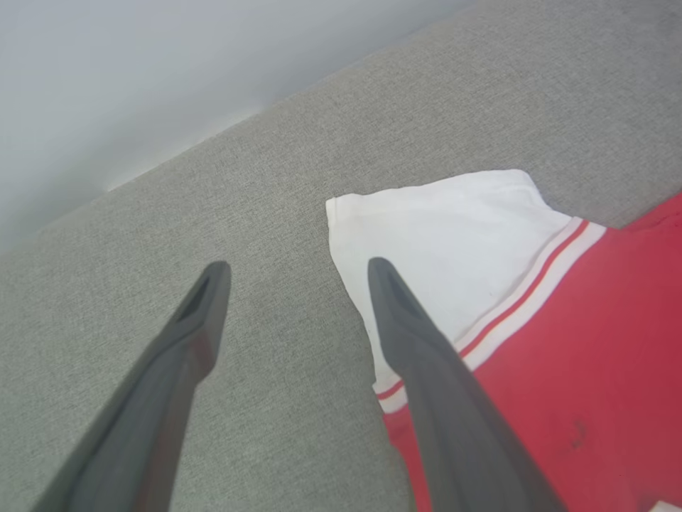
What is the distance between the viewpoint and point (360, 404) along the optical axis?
203 mm

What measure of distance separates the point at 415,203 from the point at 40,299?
293 millimetres

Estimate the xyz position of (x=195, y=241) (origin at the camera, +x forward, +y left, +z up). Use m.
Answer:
(0.251, 0.108, 0.011)

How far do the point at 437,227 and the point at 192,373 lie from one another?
0.185 meters

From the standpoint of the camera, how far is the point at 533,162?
24.2 cm

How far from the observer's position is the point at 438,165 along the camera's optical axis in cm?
24.9

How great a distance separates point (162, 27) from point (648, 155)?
433mm

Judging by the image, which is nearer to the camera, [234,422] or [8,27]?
[234,422]

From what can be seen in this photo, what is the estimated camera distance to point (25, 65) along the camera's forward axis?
297 mm

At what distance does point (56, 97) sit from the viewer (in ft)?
1.107

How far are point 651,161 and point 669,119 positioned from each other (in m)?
0.041

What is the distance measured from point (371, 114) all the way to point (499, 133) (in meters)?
0.095

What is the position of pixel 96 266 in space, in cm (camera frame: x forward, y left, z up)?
(25.5, 18.9, -0.8)

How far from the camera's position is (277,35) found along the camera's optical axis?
0.394 metres

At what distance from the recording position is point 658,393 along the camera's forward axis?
19.3 cm

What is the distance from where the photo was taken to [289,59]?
0.428m

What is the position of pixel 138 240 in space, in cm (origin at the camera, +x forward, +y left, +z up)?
(25.9, 15.8, 1.2)

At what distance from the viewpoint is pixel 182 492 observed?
0.195 meters

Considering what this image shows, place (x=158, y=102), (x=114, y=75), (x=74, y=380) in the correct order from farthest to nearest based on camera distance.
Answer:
(x=158, y=102) > (x=114, y=75) > (x=74, y=380)

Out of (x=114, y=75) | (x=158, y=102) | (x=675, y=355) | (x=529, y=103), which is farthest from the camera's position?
(x=158, y=102)

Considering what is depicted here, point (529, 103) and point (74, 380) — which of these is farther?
point (529, 103)

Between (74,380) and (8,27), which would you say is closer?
(74,380)

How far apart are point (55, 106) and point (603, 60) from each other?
520mm
